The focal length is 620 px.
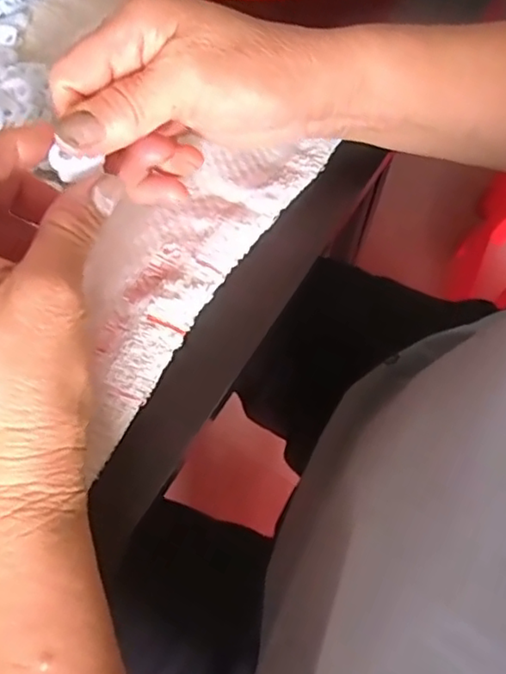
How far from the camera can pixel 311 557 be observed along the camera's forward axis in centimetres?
38.1

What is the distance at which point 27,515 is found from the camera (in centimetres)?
21.7

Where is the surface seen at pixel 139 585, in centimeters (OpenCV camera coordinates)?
(-7.5, 16.3, 43.5)

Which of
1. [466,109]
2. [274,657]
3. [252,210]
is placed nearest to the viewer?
[466,109]

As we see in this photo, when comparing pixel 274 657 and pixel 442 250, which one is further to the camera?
pixel 442 250

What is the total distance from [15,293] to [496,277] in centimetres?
98.5

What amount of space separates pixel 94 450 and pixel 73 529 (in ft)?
0.189

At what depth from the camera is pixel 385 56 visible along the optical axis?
271 millimetres

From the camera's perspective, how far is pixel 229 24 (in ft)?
0.785

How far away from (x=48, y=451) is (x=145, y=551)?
0.254 meters

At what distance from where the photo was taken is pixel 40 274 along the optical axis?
0.214 metres

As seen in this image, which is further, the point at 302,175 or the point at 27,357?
the point at 302,175

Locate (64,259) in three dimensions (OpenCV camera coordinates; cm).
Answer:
(-6.8, -2.9, 22.6)

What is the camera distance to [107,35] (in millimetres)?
243

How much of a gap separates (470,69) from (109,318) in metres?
0.209

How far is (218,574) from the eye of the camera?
46.1cm

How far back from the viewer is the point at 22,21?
0.367 m

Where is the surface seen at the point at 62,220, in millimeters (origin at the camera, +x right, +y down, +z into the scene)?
(-72, -45, 234)

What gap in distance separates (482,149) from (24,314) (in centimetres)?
24.3

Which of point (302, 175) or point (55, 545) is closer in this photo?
point (55, 545)

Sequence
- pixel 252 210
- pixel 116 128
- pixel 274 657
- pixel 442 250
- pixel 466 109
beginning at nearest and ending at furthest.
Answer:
pixel 116 128 < pixel 466 109 < pixel 252 210 < pixel 274 657 < pixel 442 250

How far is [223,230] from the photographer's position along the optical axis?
1.028 ft

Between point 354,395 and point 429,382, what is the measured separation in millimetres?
103
